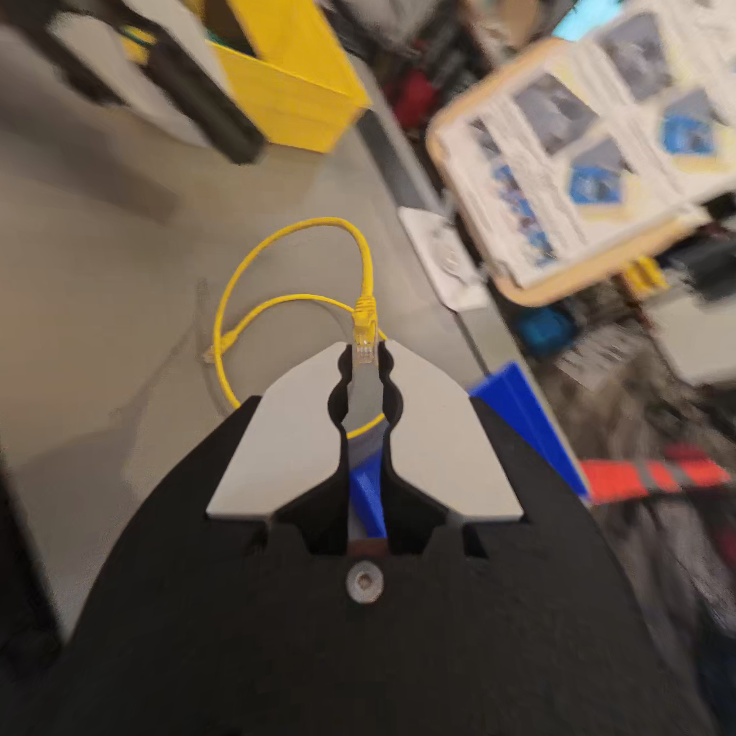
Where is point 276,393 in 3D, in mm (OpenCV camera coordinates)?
(-28, 8, 95)

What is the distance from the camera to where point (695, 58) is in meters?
0.413

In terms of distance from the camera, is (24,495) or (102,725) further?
(24,495)

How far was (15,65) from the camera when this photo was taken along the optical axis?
0.284 meters

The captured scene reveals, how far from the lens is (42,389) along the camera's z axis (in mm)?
221

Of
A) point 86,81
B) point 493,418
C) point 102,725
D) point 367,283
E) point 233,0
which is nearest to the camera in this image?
point 102,725

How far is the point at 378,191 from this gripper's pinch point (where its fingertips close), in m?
0.547

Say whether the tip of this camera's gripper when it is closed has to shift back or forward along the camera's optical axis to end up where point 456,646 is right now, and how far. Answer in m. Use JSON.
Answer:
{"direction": "back", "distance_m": 0.101}

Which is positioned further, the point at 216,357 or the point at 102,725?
the point at 216,357

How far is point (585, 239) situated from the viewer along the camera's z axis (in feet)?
1.455

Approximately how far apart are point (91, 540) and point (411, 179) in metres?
0.771

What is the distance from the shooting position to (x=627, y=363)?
384.0cm

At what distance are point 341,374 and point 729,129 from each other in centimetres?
64.9

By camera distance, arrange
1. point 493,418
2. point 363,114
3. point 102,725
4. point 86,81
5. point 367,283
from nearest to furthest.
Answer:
point 102,725, point 493,418, point 367,283, point 86,81, point 363,114

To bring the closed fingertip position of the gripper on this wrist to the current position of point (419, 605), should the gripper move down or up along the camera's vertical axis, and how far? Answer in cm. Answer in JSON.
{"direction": "down", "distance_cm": 4.6}

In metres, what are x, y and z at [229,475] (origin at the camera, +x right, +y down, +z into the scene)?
(-0.032, 0.024, 0.070)

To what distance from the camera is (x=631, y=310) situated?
1.878m

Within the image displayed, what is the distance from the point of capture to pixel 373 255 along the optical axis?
50.6 cm

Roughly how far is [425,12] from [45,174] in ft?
4.316

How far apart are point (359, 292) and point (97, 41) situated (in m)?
0.319

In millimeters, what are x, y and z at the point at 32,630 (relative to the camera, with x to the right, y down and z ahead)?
(-197, 154, 182)

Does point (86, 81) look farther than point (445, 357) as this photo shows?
No

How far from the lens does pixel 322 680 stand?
0.040 meters

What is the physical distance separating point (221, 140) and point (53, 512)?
29.3 cm

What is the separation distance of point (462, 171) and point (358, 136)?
25.8cm

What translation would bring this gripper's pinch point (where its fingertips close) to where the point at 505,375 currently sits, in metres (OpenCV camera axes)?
(0.202, 0.020, 0.308)

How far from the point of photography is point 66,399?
8.92 inches
